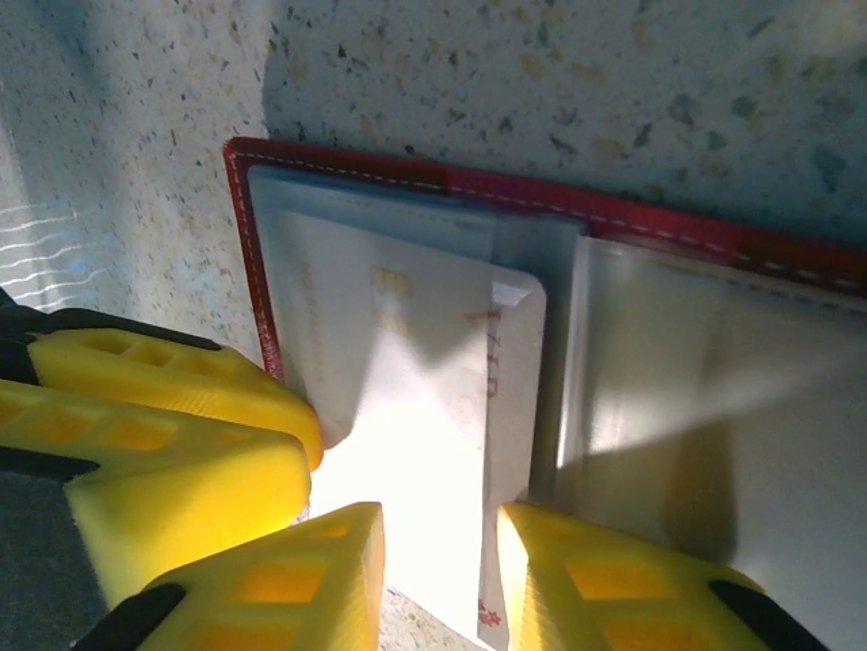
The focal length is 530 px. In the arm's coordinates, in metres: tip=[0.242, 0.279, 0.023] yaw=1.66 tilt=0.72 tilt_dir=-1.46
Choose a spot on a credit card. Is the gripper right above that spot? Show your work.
Credit card: pixel (447, 393)
Going straight down, the gripper lands at: (469, 505)
Offset right in the image ≈ -0.005 m
Offset up in the image ≈ 0.024 m
Image right, in the arm's axes = (cos(yaw), sin(yaw)) = (cos(1.66), sin(1.66)) = (-0.089, 0.996)
Image up, in the arm's axes = (-sin(yaw), cos(yaw)) = (-0.996, -0.089)
Move = offset right × image right + offset up × image up = -0.005 × (-0.089, 0.996) + 0.024 × (-0.996, -0.089) = (-0.023, -0.007) m
New position = tip + move = (0.242, 0.279) + (-0.023, -0.007) = (0.219, 0.272) m
Length of the move = √((-0.023)² + (-0.007)²) = 0.024 m
Lined up (within 0.02 m)? 0.024 ≥ 0.02, so no
